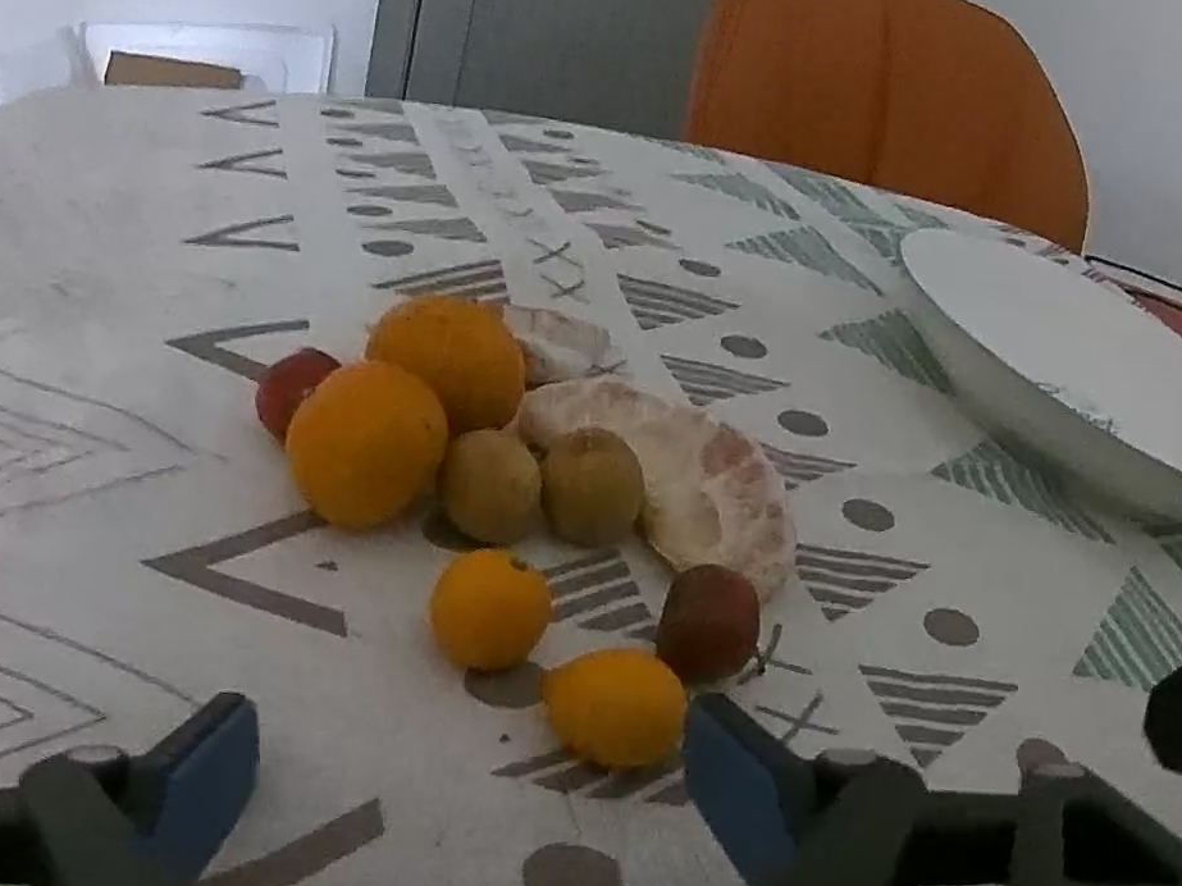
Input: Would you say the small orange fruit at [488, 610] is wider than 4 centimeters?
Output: nope
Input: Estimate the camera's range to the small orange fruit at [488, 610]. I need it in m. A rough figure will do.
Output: ~0.19 meters
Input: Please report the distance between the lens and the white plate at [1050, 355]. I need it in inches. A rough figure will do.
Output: ~16 inches
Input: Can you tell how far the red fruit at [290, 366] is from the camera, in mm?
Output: ~242 millimeters
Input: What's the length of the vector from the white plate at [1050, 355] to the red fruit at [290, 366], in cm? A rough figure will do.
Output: ~36 centimeters
